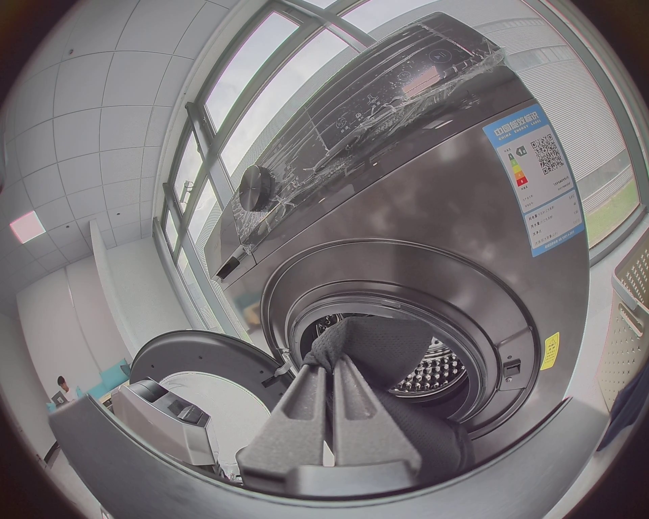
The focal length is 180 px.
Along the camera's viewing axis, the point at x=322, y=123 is 141 mm out.
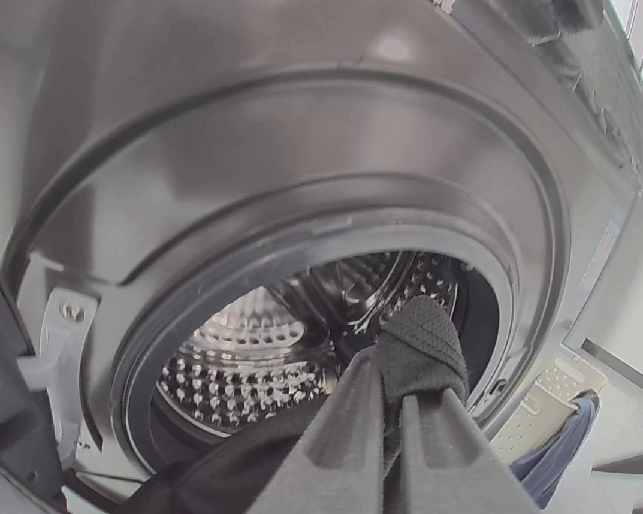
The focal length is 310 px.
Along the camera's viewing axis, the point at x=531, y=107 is 140 mm out.
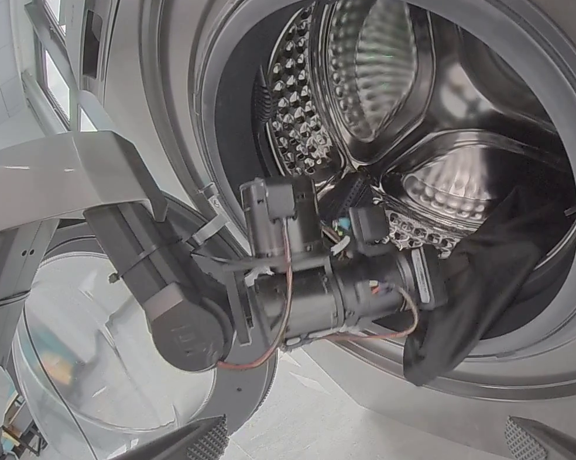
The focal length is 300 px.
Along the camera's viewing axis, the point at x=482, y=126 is 351 mm out.
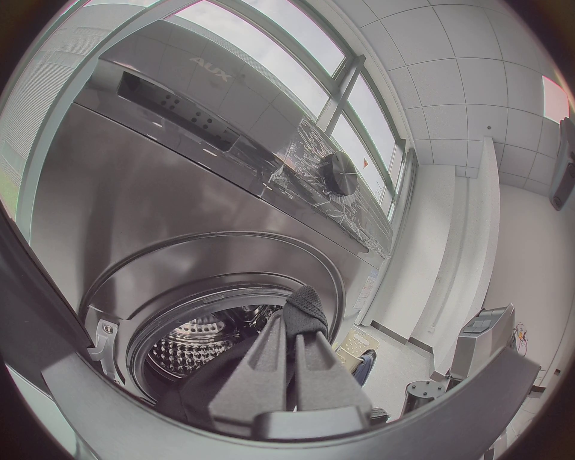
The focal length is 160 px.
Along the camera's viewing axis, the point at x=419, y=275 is 1686 mm out.
